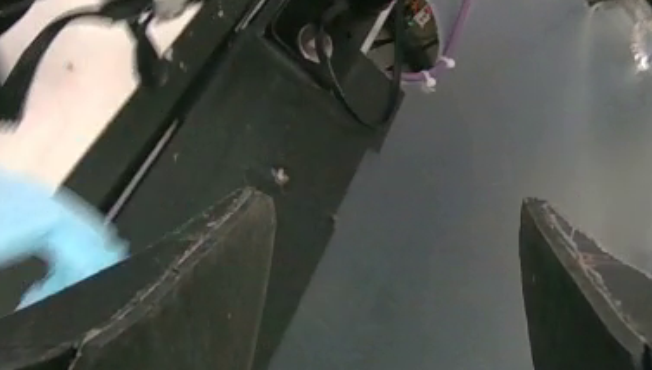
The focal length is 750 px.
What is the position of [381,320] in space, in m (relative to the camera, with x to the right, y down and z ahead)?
(0.042, 0.098, 0.553)

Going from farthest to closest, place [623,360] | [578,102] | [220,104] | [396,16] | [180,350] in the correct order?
[578,102], [396,16], [220,104], [180,350], [623,360]

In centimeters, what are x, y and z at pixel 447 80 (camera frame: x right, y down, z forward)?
(10.6, -9.1, 64.0)

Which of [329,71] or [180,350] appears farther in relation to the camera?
[329,71]

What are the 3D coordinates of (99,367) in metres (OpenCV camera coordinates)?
(-0.021, 0.017, 0.076)

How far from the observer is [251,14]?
1.746ft

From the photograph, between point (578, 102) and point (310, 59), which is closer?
point (310, 59)

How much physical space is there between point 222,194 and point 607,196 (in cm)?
44.7

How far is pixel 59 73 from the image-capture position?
0.447m

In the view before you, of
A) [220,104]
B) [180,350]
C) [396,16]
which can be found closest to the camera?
[180,350]

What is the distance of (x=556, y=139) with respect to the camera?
722 millimetres

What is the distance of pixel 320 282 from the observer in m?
0.527

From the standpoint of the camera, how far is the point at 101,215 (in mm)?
449

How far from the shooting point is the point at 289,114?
0.534 m

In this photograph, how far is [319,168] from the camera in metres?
0.542

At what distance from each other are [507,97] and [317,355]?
1.029 ft

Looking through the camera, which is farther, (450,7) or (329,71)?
(450,7)

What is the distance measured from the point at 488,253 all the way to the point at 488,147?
95 millimetres

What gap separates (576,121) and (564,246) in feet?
2.249

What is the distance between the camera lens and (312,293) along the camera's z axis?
521 millimetres

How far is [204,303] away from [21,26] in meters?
0.376

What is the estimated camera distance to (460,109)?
64.6 cm

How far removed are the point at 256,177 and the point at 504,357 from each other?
27.0 centimetres
